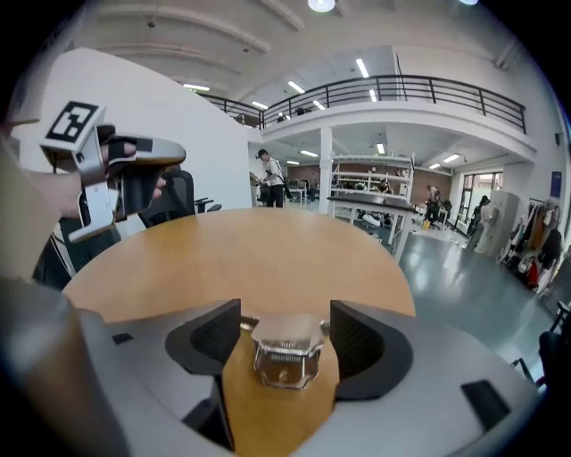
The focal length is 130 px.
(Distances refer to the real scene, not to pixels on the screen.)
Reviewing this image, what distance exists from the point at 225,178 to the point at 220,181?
0.402ft

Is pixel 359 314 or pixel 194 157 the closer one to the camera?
pixel 359 314

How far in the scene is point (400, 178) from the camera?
2573 millimetres

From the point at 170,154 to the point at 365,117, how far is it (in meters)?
4.012

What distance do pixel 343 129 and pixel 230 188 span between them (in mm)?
3415

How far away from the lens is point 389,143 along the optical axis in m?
3.172

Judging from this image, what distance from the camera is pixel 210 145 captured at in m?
1.873

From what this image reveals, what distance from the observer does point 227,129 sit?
206.9cm

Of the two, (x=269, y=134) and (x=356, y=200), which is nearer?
(x=356, y=200)

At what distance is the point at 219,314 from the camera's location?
0.064m

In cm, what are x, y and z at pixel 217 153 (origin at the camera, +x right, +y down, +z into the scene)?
(-119.6, -138.1, 203.0)

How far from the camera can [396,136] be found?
8.756 ft

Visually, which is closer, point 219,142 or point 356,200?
point 356,200

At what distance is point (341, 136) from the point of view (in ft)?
11.476

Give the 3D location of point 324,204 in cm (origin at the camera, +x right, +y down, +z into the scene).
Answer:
(117.3, -82.4, 390.9)

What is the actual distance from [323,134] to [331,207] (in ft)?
9.798

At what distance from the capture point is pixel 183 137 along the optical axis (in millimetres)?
1474

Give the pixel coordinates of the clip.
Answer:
(286, 353)
